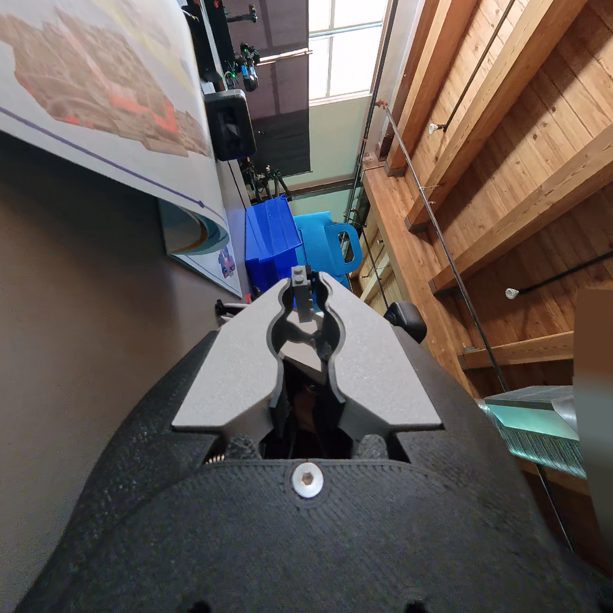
How far into the scene is the small grey lego sub-assembly at x=301, y=291, counting from the camera?
Answer:
0.5 feet
Can you see whether the point at x=394, y=192 or the point at x=315, y=346 is farther from the camera?
Answer:
the point at x=394, y=192
Judging from the image, how far is the point at x=541, y=245 from the small grey lego sub-assembly at x=301, y=291?
Answer:
11.2 feet
Camera-to-point at x=497, y=382 range?
Answer:
11.8 feet
Compute the norm of the vector from the point at x=487, y=226 to the point at x=349, y=95.
Answer:
9.1 feet
depth check: the point at x=487, y=226 beyond the point at x=541, y=245? (Y/N)
Answer:
Y
Distance from camera: which is greater, the point at x=359, y=154 or the point at x=349, y=95?
Answer:
the point at x=359, y=154
